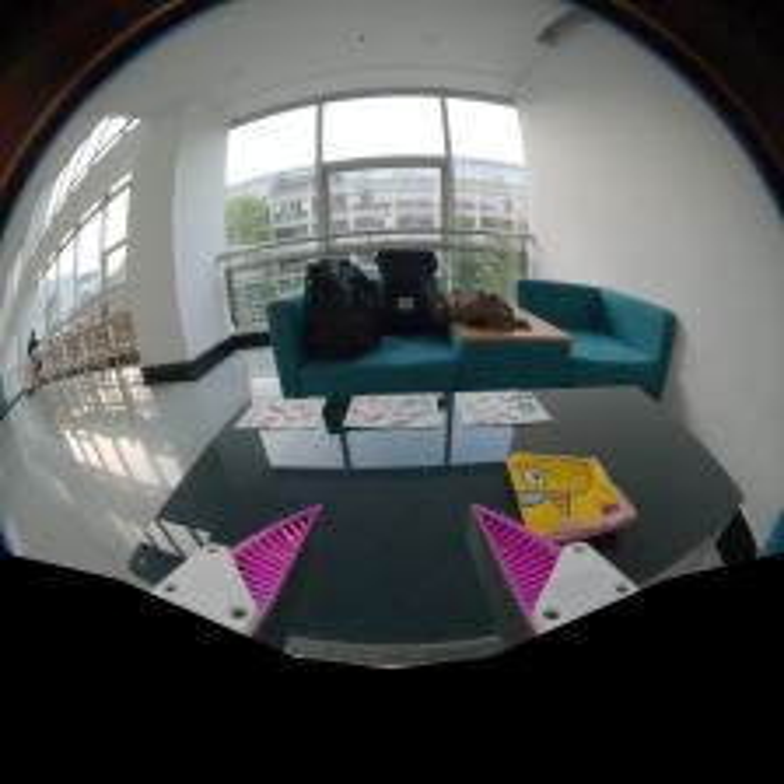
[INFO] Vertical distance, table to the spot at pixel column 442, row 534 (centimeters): 0.0
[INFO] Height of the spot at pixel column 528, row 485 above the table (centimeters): 2.9
